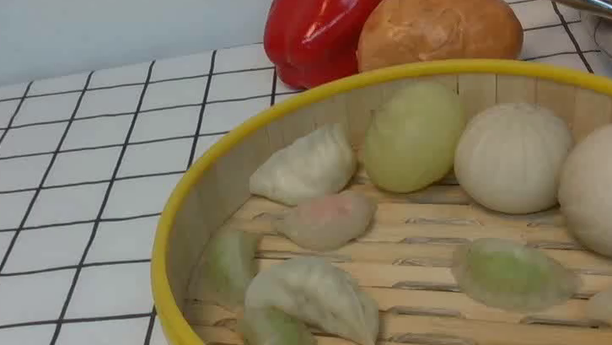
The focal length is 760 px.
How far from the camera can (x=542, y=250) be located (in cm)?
33.2

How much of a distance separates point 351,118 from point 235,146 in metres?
0.06

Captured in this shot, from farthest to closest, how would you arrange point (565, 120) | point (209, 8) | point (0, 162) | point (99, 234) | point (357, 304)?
point (209, 8) → point (0, 162) → point (99, 234) → point (565, 120) → point (357, 304)

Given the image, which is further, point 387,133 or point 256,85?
point 256,85

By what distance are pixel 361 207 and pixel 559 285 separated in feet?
0.31

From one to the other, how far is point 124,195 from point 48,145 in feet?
0.30

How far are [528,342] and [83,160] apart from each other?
29.0 centimetres

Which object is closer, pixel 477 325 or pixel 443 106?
pixel 477 325

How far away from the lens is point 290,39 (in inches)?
18.86

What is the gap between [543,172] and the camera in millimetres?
331

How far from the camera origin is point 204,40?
1.877ft

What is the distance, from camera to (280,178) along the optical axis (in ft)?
1.19

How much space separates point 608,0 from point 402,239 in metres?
0.16

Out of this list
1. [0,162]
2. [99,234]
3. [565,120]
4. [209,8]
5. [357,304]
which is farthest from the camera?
[209,8]

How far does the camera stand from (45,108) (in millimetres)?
531

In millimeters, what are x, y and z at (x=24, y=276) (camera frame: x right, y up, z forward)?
(-144, -53, 378)

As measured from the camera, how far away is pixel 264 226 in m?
0.36

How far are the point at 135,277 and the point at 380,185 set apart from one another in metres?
0.13

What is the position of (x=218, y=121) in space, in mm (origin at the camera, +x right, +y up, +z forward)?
(-55, 32, 482)

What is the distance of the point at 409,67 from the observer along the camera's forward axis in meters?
0.37

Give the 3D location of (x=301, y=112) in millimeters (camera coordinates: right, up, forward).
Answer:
(-2, 29, 367)

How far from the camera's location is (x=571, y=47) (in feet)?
1.63

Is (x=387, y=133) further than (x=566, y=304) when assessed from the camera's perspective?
Yes
